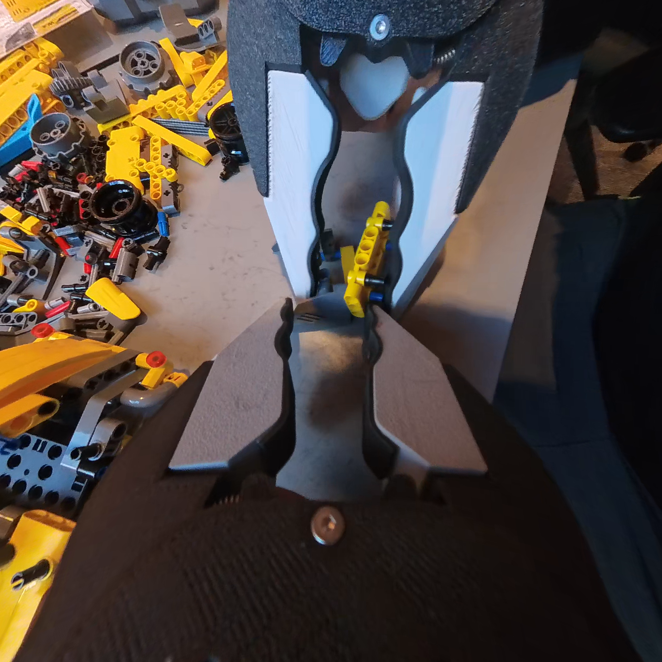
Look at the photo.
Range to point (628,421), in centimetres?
22.3
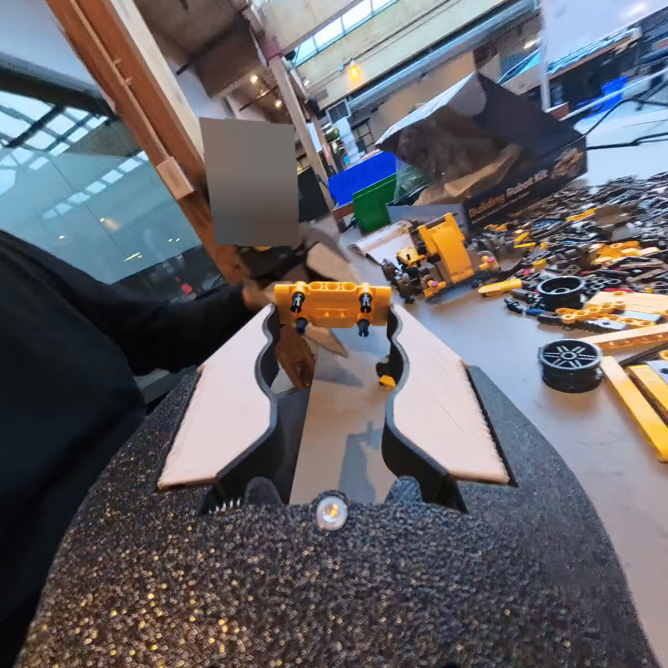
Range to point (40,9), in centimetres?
224.0
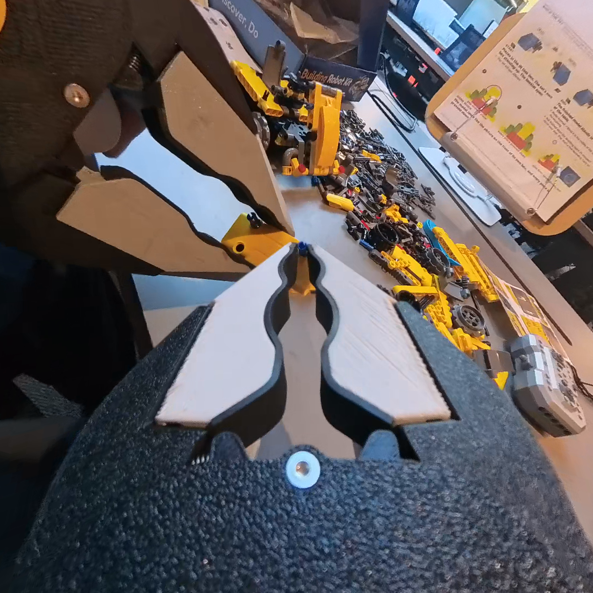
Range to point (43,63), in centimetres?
7.5
